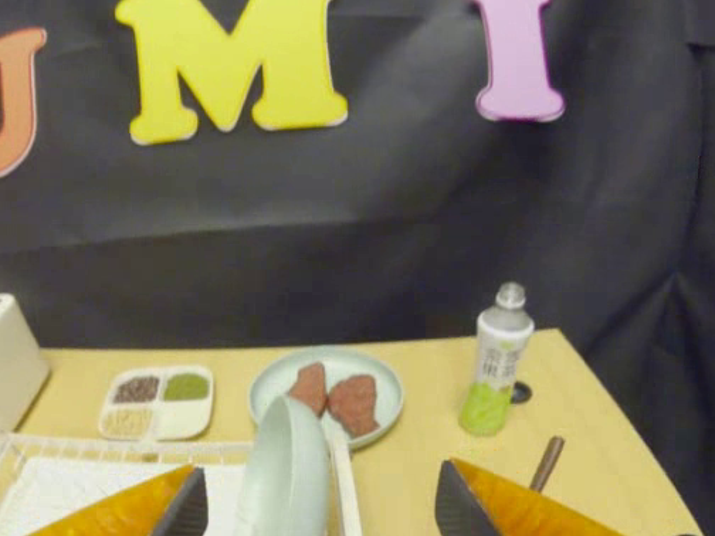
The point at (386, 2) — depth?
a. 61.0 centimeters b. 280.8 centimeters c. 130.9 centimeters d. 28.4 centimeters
a
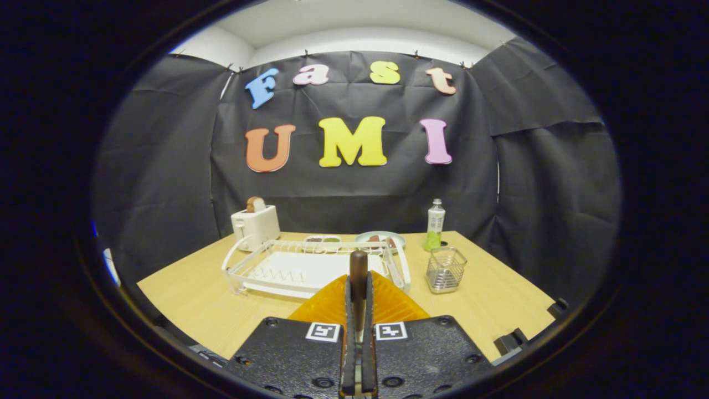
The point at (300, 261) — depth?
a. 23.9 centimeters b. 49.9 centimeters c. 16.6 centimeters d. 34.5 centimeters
b
